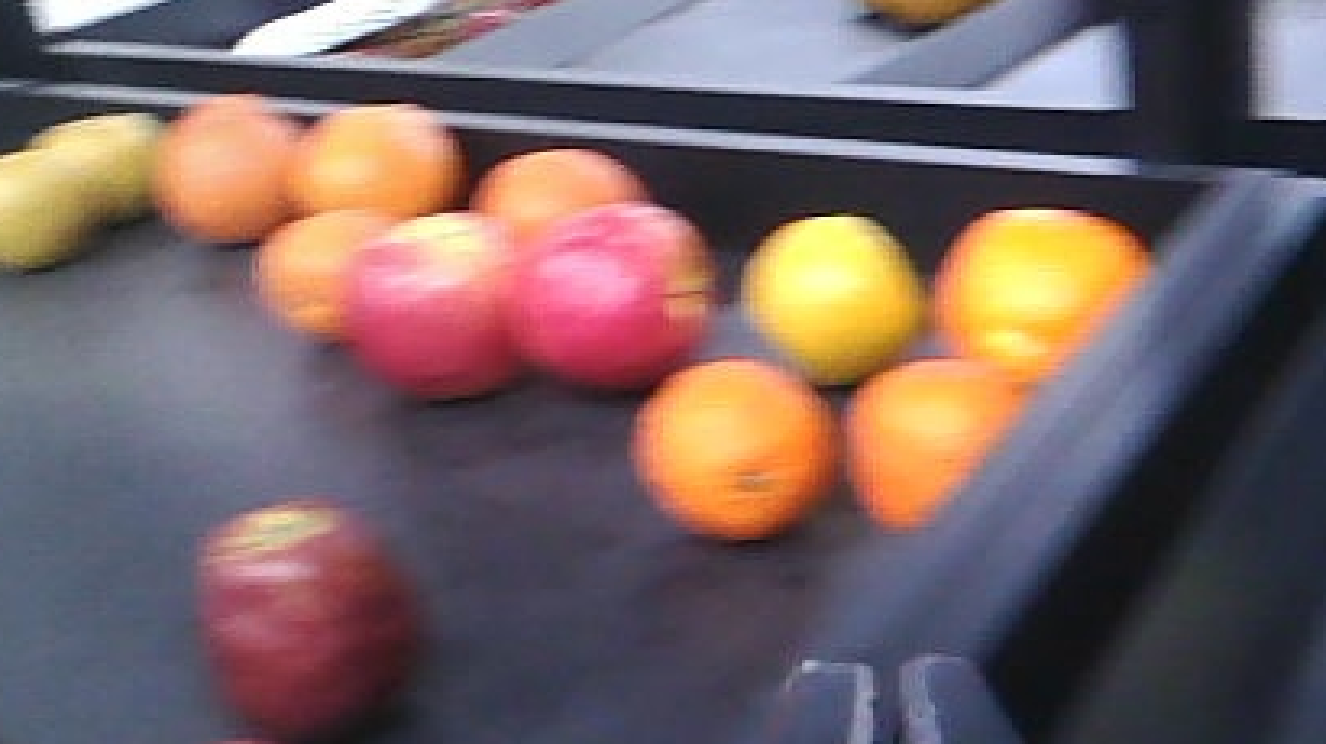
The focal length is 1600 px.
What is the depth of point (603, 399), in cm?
82.1
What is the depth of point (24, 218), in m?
1.064
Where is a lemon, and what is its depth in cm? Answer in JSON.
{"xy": [836, 295], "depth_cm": 76.6}
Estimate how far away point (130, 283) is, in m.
1.049
